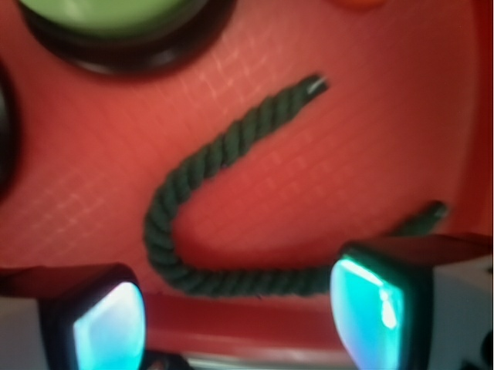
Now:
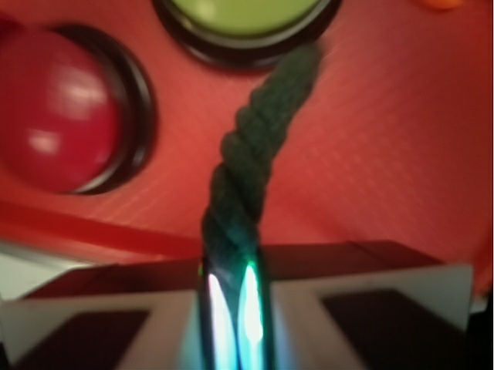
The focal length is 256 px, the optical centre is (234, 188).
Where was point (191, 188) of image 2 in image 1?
[77, 225]
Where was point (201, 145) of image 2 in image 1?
[85, 174]
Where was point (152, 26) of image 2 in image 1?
[29, 41]
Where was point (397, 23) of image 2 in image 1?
[304, 40]
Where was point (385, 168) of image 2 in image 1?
[298, 198]
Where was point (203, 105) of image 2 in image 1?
[85, 129]
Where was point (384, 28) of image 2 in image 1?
[288, 45]
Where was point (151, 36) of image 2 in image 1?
[27, 52]
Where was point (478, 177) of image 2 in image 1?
[404, 205]
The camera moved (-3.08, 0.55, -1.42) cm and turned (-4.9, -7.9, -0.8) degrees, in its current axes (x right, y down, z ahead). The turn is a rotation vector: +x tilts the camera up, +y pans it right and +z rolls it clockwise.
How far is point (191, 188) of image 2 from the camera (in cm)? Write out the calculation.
Match in image 1: (77, 225)
Lens distortion: too large to triangulate
Depth: about 13.1 cm
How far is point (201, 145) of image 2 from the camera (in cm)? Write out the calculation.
Match in image 1: (85, 174)
Lens distortion: small
With the camera's turn undone = (85, 174) rotated by (4.9, 7.9, 0.8) degrees = (128, 152)
Disparity in x = 128 - 201 = -73 px
Pixels from centre = 128 - 234 = -106 px
Depth = (focal length * move right - pixels from centre * move ahead) / disparity = (256 * (-3.08) - (-106) * (-1.42)) / (-73) = (-788.48 - 150.52) / (-73) = -939 / (-73) = 12.9 cm
